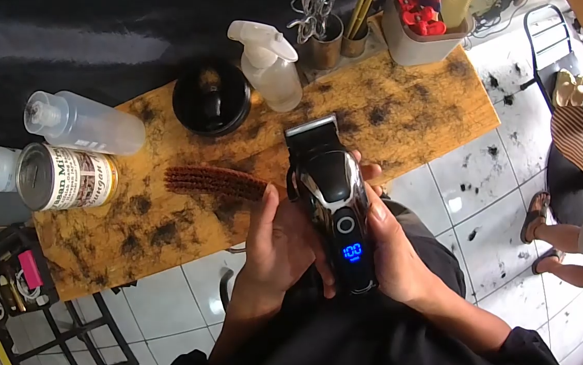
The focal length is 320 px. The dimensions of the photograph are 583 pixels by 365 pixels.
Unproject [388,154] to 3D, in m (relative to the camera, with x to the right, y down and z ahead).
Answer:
(0.125, -0.035, 0.395)

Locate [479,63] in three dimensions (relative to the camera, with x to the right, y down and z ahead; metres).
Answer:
(0.908, -0.549, 1.244)

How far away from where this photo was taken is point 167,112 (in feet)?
1.38

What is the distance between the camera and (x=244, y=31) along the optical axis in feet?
0.72

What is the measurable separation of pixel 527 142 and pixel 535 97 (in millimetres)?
219

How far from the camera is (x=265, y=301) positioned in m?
0.31

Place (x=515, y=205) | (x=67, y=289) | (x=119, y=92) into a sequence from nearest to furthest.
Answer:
(x=119, y=92), (x=67, y=289), (x=515, y=205)

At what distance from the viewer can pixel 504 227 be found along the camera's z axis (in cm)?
119.3

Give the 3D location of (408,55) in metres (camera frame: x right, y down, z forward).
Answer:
(0.147, -0.155, 0.354)

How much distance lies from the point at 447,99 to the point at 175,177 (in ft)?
1.23

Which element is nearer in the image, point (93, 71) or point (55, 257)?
point (93, 71)

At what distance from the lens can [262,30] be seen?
0.22 meters

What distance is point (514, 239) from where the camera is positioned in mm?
1182

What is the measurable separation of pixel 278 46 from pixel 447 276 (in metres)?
0.40

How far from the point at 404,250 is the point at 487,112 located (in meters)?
0.28

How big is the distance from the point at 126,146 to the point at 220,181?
0.17 metres

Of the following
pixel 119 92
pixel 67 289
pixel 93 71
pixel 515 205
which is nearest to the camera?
pixel 93 71

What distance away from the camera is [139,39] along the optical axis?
11.13 inches

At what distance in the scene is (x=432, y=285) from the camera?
0.871 feet

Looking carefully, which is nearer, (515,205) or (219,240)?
(219,240)

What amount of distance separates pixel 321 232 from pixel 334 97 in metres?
0.22

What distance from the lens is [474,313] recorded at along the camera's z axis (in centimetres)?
28.0
